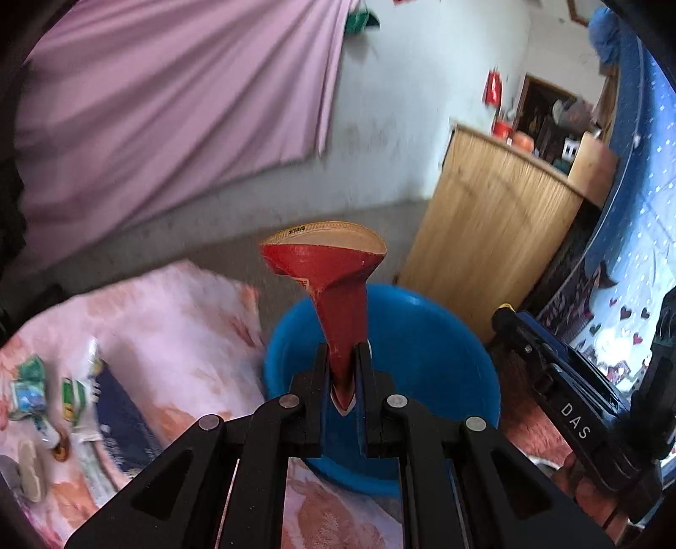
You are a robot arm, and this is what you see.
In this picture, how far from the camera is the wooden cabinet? 58.4 cm
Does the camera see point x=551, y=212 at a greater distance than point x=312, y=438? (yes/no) yes
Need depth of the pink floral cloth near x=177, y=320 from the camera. 20.6 cm
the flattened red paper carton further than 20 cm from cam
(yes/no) no
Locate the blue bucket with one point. x=430, y=362
